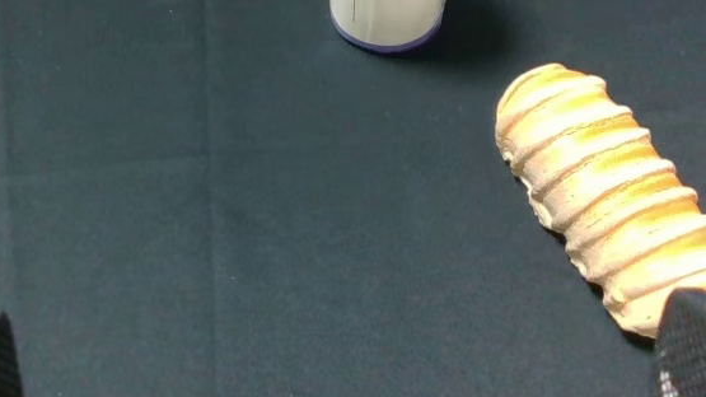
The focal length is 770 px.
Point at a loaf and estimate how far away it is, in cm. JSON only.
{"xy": [599, 185], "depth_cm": 34.8}
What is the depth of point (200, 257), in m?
0.374
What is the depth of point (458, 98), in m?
0.419
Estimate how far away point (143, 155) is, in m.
0.402
